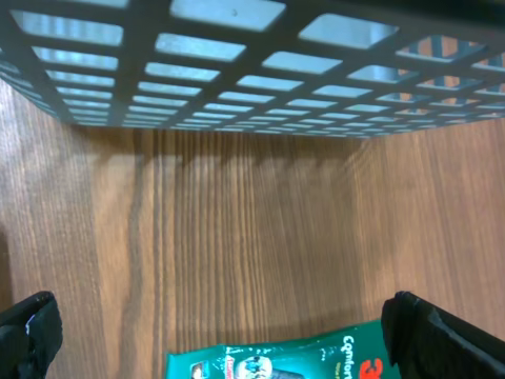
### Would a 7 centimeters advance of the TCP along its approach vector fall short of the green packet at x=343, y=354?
yes

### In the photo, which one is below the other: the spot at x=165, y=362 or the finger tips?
the spot at x=165, y=362

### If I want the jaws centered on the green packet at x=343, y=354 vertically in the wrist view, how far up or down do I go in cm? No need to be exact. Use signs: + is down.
+23

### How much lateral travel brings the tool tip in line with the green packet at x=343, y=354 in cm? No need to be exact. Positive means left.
-12

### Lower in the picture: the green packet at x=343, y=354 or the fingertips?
the green packet at x=343, y=354

